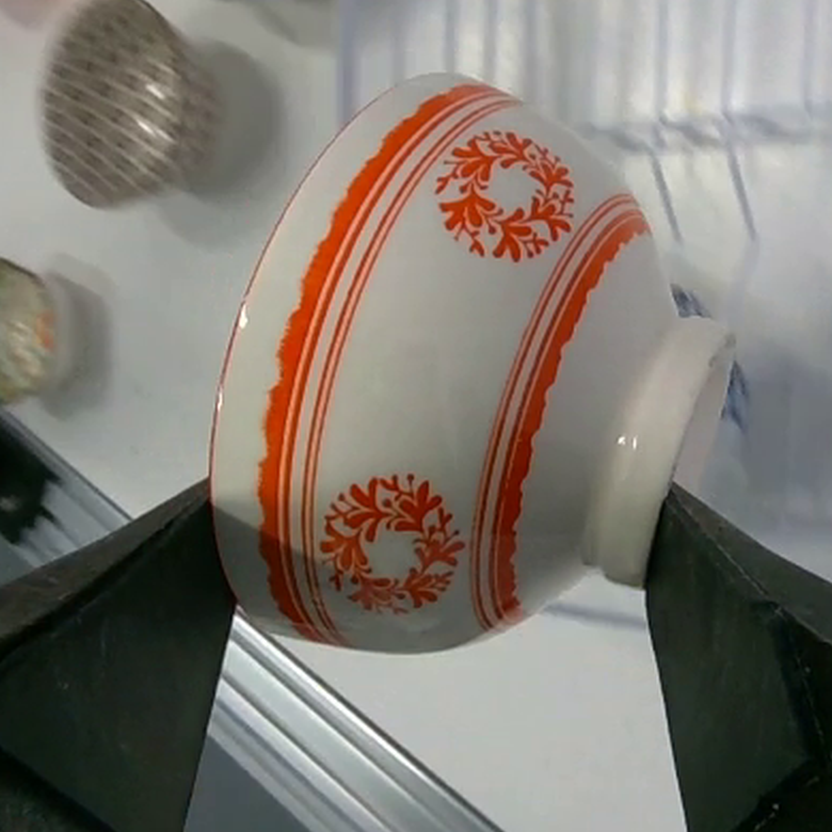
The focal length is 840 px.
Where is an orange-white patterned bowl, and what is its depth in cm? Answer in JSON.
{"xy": [466, 395], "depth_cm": 11.7}
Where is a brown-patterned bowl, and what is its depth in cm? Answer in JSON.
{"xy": [129, 101], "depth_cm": 50.2}
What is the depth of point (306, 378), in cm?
11.6
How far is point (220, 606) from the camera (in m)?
0.134
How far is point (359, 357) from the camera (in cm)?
11.5
